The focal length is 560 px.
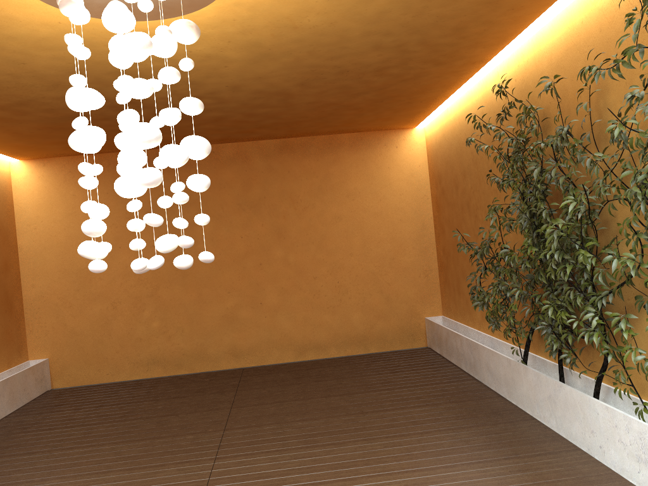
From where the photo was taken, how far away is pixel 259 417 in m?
5.14

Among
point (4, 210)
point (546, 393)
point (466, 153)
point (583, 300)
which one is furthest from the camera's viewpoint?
point (4, 210)

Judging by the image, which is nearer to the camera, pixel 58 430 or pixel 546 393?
pixel 546 393

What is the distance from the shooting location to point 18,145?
21.2 feet

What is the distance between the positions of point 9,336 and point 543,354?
606cm

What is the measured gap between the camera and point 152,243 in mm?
7410

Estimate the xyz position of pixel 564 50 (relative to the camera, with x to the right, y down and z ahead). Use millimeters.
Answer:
(1690, -1348, 3938)

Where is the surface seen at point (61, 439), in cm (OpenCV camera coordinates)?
(-236, 177, 505)

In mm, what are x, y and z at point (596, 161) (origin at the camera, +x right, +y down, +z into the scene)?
(1682, -506, 3465)

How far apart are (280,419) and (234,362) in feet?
8.54

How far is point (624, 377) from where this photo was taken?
3.27 m

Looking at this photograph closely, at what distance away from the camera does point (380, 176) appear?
765cm

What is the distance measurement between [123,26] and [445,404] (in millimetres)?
3960

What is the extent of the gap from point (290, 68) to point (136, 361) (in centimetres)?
463

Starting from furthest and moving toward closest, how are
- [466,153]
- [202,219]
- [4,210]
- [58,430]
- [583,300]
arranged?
[4,210], [466,153], [58,430], [583,300], [202,219]

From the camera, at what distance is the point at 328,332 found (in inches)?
298

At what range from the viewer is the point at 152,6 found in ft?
9.24

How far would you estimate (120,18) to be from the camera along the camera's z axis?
2.61m

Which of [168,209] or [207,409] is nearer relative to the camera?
[207,409]

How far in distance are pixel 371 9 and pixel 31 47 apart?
7.31 feet

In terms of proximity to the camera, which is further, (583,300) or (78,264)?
(78,264)

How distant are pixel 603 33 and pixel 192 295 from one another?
564cm

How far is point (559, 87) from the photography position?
406 cm
